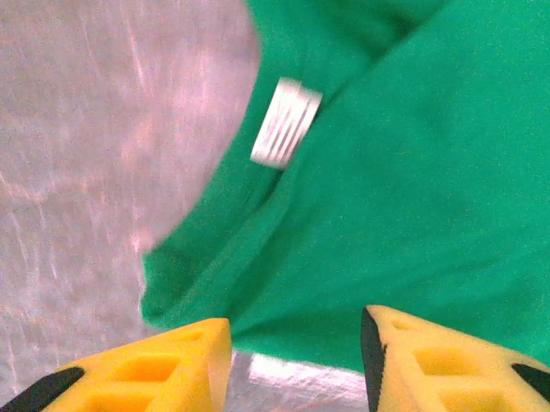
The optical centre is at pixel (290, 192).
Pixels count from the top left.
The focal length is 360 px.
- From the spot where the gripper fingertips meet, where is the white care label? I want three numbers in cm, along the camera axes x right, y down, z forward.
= (0.0, -7.1, 6.0)
